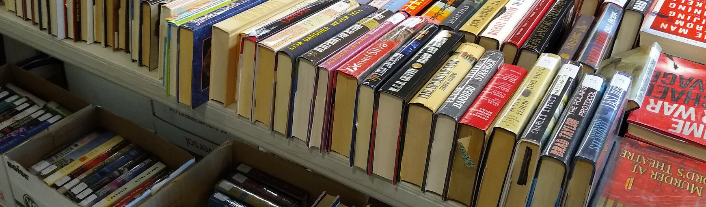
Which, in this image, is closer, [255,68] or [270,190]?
[255,68]

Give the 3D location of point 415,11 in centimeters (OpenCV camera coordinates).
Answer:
(14, -21, 122)

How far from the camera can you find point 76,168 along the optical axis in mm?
1529

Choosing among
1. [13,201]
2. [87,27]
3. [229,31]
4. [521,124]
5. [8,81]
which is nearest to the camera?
[521,124]

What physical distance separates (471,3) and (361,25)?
303 mm

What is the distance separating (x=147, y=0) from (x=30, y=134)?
842mm

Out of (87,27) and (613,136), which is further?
(87,27)

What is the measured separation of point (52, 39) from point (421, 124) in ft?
3.31

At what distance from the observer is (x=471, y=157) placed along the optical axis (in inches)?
33.7

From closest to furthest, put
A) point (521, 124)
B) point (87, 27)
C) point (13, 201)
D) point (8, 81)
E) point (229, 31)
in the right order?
1. point (521, 124)
2. point (229, 31)
3. point (87, 27)
4. point (13, 201)
5. point (8, 81)

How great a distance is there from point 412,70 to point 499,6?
1.25 ft

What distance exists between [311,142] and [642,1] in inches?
30.8

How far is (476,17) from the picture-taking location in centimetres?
116

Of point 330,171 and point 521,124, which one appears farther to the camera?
point 330,171

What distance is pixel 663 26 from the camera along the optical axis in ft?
3.67

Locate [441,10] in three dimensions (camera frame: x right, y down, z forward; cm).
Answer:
(21, -21, 123)

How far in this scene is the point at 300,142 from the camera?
3.43ft

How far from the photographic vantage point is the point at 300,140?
105cm

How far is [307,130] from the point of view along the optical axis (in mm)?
1017

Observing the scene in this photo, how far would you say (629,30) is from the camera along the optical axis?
114cm

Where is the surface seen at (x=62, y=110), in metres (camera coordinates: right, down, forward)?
(-0.95, 0.02, 1.81)

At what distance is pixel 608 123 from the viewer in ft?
2.67

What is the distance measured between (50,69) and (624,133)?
2.00 metres
